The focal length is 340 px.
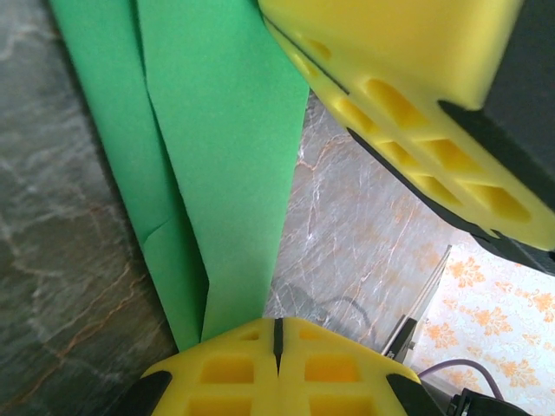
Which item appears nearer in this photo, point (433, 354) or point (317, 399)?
point (317, 399)

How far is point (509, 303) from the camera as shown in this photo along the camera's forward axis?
0.545 meters

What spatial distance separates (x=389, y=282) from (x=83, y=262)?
0.224 metres

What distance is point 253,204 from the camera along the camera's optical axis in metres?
0.074

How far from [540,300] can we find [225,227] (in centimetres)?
63.2

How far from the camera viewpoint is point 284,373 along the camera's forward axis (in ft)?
0.206

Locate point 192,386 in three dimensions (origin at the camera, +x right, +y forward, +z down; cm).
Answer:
(-1.4, 5.9, 3.1)

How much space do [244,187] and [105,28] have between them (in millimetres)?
38

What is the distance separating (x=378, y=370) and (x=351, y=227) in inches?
3.05

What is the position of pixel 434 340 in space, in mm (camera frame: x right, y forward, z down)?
(301, 633, 246)

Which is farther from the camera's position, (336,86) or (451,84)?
(336,86)

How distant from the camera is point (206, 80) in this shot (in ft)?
0.179

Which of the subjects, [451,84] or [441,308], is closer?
[451,84]

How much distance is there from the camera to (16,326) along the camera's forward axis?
4.4 centimetres

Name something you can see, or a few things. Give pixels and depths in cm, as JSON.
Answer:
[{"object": "paper", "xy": [216, 131], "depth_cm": 6.0}]

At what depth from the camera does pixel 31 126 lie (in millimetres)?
38

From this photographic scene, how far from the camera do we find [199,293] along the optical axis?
0.070m

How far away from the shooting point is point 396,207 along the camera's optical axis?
18.3cm
